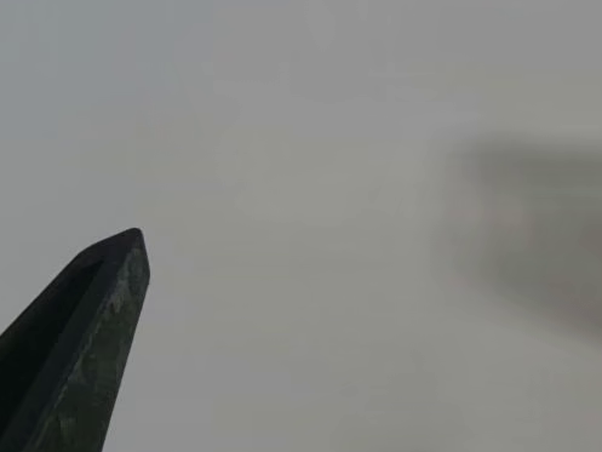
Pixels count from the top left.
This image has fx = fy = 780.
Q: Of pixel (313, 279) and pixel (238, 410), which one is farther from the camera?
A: Pixel (313, 279).
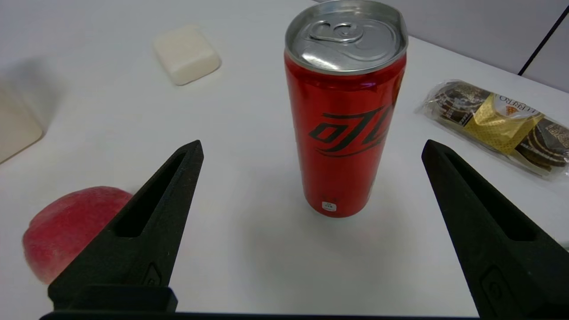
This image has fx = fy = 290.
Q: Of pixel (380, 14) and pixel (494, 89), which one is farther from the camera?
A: Pixel (494, 89).
